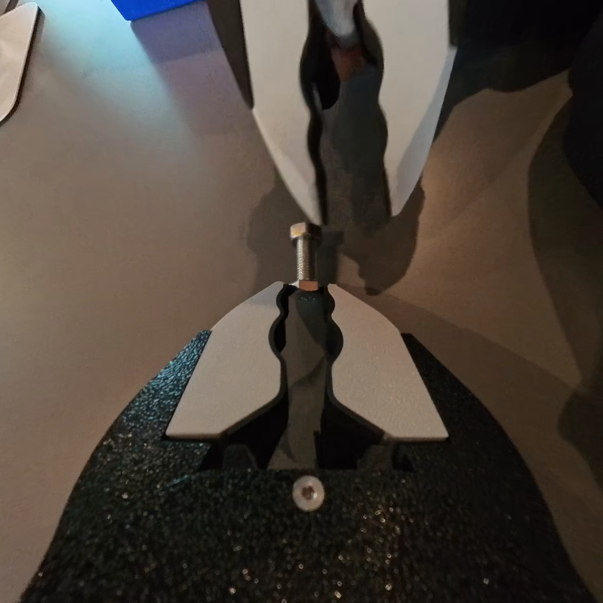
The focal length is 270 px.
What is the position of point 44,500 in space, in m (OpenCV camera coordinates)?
(-0.142, 0.110, 0.149)

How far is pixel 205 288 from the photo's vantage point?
16.9 cm

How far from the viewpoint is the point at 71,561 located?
0.145 ft

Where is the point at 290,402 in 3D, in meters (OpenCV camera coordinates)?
(-0.006, 0.052, 0.136)

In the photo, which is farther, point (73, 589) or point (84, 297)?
point (84, 297)

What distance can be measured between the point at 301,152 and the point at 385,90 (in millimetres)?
37

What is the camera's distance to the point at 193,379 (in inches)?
3.02

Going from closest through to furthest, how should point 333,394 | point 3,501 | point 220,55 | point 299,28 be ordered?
1. point 333,394
2. point 299,28
3. point 3,501
4. point 220,55

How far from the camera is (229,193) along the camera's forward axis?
19.0 cm

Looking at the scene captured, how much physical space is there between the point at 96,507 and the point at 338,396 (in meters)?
0.055

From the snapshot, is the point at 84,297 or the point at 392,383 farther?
the point at 84,297

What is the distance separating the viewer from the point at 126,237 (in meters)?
0.198

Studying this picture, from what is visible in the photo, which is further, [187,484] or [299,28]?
[299,28]

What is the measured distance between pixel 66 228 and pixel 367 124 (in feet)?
0.786

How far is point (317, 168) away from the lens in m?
0.117

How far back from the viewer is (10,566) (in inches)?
5.56

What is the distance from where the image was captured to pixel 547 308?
0.122 m

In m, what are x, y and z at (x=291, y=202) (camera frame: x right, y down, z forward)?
(-0.006, -0.063, 0.175)

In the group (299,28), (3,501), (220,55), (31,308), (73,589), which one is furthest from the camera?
(220,55)

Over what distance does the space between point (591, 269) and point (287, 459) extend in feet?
0.550

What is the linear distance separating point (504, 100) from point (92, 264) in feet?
0.956

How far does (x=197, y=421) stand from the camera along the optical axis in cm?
6.6

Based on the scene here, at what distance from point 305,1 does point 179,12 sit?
28.7 cm
